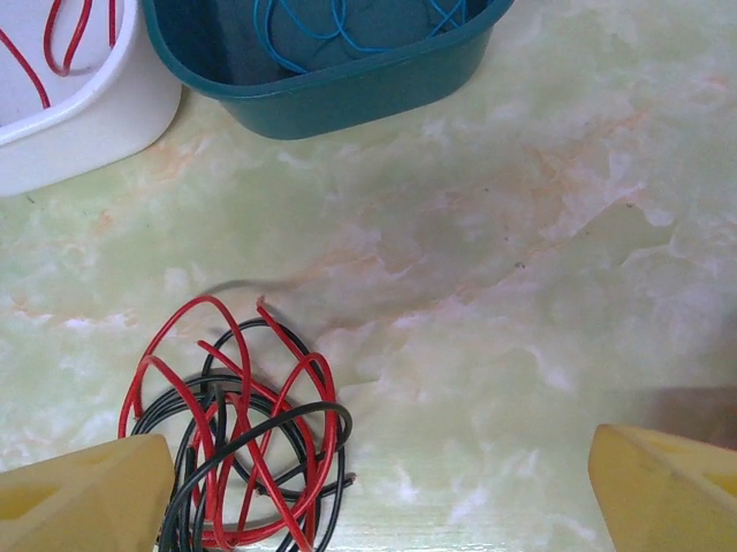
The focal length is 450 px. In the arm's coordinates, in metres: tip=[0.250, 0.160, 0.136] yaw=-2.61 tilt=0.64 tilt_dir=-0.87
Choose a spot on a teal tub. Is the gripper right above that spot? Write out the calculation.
Teal tub: at (347, 92)
Spot straight below the gripper: (411, 402)
Gap right in the picture ≈ -0.020 m
Gap up in the picture ≈ 0.134 m
Picture right, in the arm's axes = (cos(yaw), sin(yaw)) = (cos(-2.61), sin(-2.61)) = (-0.862, -0.507)
Picture up, in the arm's axes = (-sin(yaw), cos(yaw)) = (0.507, -0.862)
Move = gap right × picture right + gap up × picture up = -0.020 × (-0.862, -0.507) + 0.134 × (0.507, -0.862) = (0.085, -0.105) m
New position = tip + move = (0.250, 0.160) + (0.085, -0.105) = (0.335, 0.055) m
Length of the move = √(0.085² + (-0.105)²) = 0.135 m
Lined up (within 0.02 m)? 0.135 ≥ 0.02, so no
